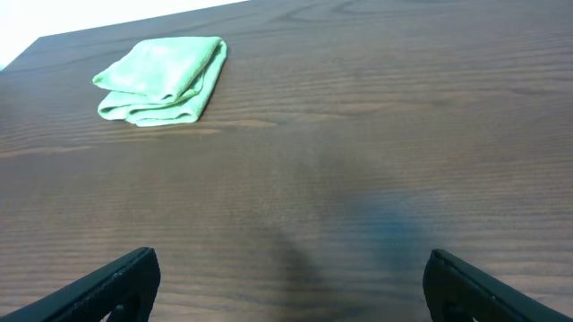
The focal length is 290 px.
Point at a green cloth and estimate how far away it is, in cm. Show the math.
Location: (159, 80)
Edges: (99, 87), (217, 77)
Size in pixels = √((217 - 99)² + (87 - 77)²) = 118 px
True size ≈ 14.8 cm
Distance from the camera = focal length × true size / size in pixels = 290 × 14.8 / 118 = 36.4 cm
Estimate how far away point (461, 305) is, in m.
0.076
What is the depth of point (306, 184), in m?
0.256
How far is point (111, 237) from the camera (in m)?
0.255
